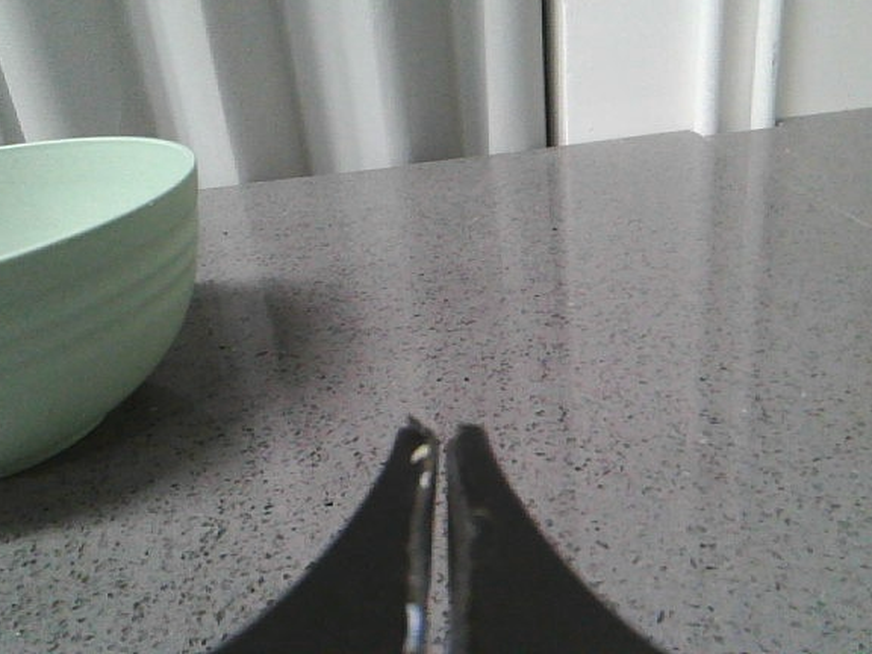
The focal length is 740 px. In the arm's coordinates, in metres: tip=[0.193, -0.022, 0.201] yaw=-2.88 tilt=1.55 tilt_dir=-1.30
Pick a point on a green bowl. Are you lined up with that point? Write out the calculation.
Green bowl: pixel (59, 291)
Where the gripper would land, going straight down: below the picture
Offset right in the picture ~ -0.114 m
Offset up in the picture ~ 0.110 m
Picture right, in the arm's axes = (cos(yaw), sin(yaw)) = (cos(-2.88), sin(-2.88)) = (-0.966, -0.259)
Picture up, in the arm's axes = (-sin(yaw), cos(yaw)) = (0.259, -0.966)
Move = offset right * picture right + offset up * picture up = -0.114 * (-0.966, -0.259) + 0.110 * (0.259, -0.966) = (0.139, -0.077) m
Target = tip + move = (0.193, -0.022) + (0.139, -0.077) = (0.332, -0.099) m
Length of the move = sqrt(0.139**2 + (-0.077)**2) = 0.159 m
Lined up (within 0.02 m)? 0.159 >= 0.02, so no
